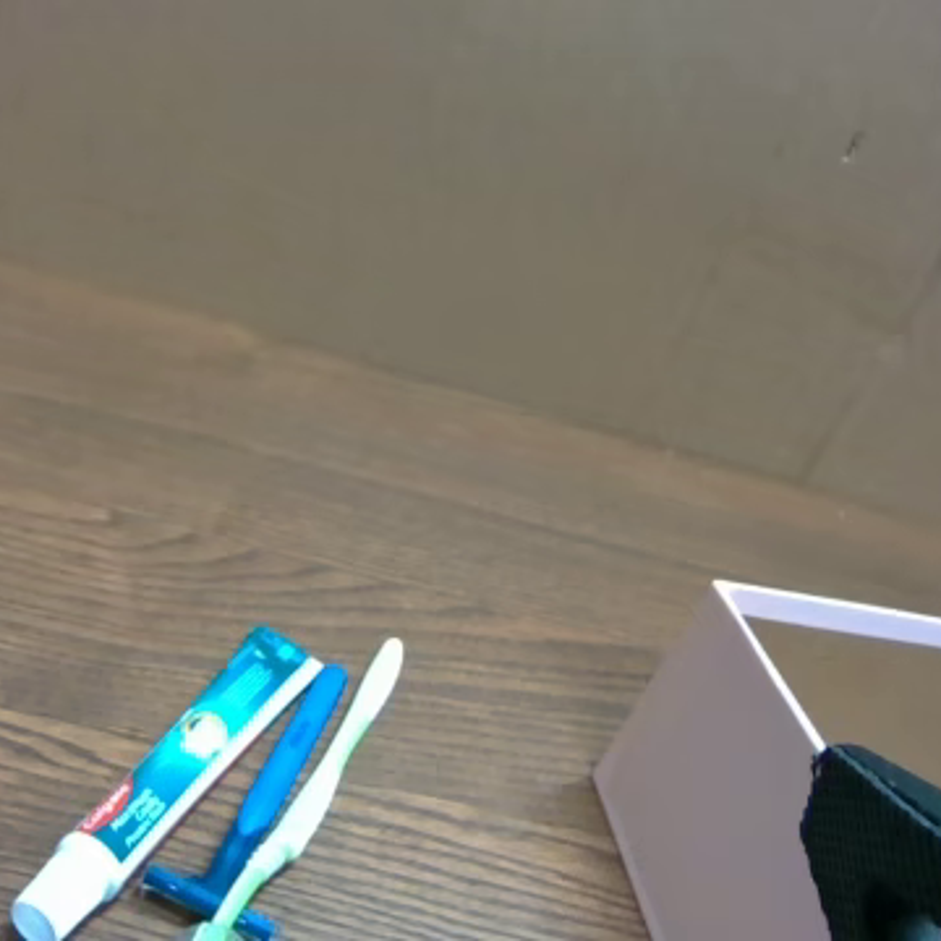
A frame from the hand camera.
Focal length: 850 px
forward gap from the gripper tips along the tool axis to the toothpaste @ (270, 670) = 7.2 in
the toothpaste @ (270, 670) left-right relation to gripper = Left
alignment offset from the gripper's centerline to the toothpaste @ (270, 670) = Left 1.9 in, then down 5.3 in
